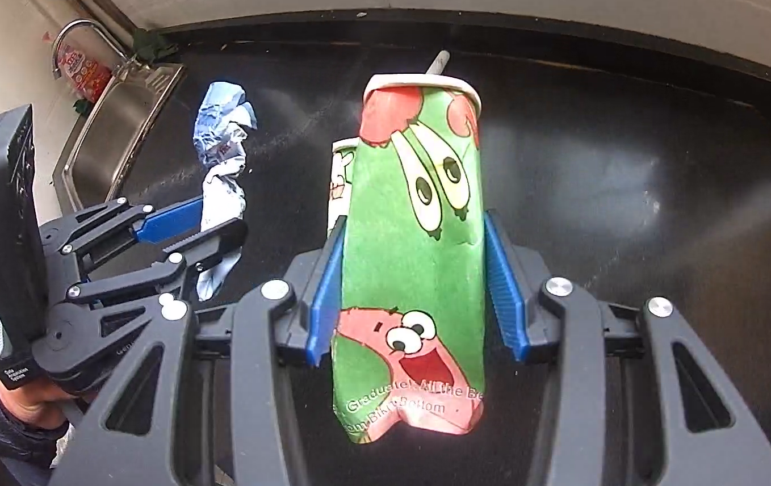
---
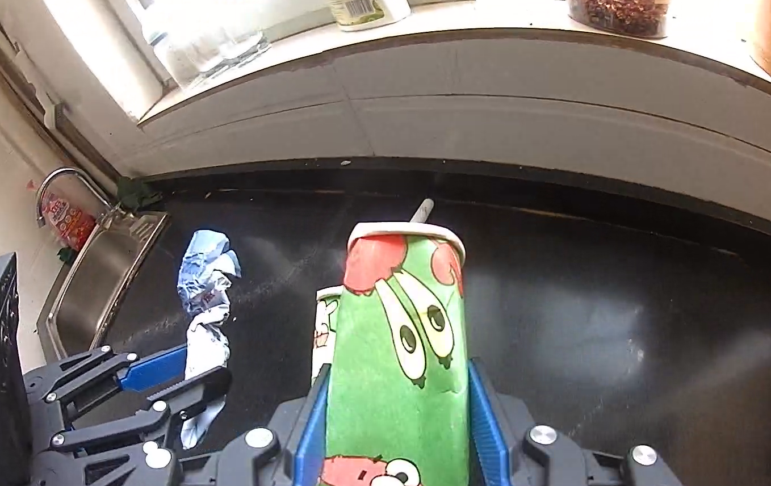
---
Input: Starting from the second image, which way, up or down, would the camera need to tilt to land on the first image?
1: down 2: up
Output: 1
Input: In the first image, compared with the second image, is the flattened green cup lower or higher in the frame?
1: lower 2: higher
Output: 2
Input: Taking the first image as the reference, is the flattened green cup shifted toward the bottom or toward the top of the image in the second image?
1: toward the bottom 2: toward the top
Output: 1
